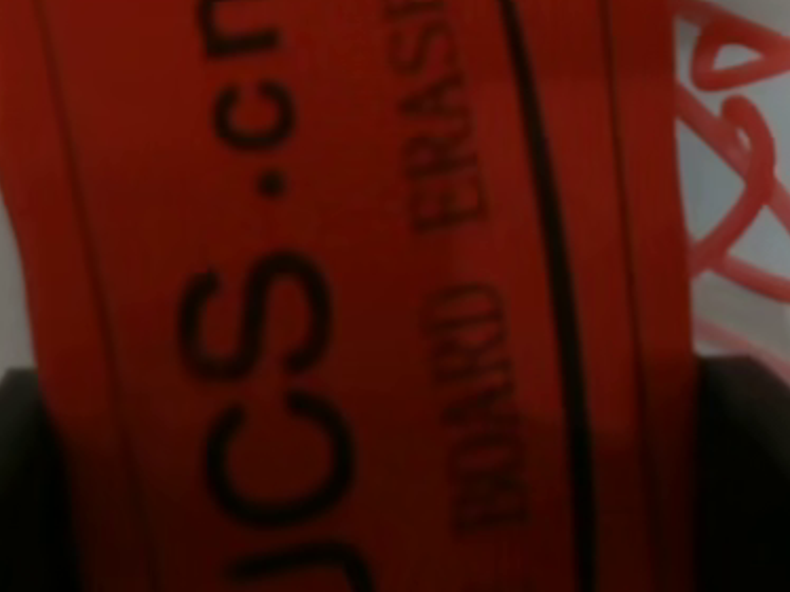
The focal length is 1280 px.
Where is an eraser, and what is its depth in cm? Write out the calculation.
Pixel: (320, 168)
Opposite edges: (11, 217), (674, 163)
Apparent span = sqrt((674 - 11)^2 + (217 - 163)^2) = 665 px
True span: about 5.5 cm
Depth = focal length * true span / apparent span = 1280 * 5.5 / 665 = 10.6 cm
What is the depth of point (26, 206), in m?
0.104
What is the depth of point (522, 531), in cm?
11.1
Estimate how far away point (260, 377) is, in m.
0.107
